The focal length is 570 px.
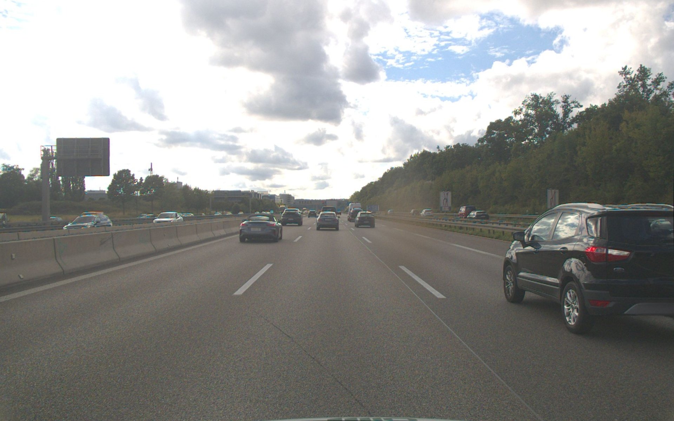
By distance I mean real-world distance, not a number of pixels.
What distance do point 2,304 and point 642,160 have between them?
167ft

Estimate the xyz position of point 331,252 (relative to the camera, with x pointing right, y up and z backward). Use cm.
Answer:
(-41, -159, -2100)

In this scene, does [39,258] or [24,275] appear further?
[39,258]

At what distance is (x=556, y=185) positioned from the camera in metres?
65.3

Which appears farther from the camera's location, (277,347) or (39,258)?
(39,258)

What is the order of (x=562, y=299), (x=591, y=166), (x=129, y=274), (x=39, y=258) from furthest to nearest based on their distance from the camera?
(x=591, y=166) > (x=129, y=274) > (x=39, y=258) > (x=562, y=299)

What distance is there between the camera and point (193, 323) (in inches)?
302

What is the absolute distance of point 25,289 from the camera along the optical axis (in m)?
10.7

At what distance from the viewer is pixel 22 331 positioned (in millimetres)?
7059

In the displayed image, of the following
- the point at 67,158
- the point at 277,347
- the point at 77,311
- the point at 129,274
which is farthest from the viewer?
the point at 67,158

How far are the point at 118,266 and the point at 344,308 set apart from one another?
860 cm

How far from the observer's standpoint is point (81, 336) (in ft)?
22.7

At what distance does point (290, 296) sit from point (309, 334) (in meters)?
3.11

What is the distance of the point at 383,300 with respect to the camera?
32.1ft

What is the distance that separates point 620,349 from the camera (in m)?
6.25

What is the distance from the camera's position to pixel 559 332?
289 inches

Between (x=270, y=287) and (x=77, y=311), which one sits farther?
(x=270, y=287)

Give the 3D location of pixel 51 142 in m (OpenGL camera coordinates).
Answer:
(-27.20, 5.79, -52.99)

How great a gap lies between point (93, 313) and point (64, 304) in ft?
3.78

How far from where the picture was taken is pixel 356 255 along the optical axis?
64.8 feet

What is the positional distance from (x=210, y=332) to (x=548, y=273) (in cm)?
489

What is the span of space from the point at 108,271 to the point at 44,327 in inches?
269

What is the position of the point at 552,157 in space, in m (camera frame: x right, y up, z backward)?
(26.00, 5.85, -70.37)
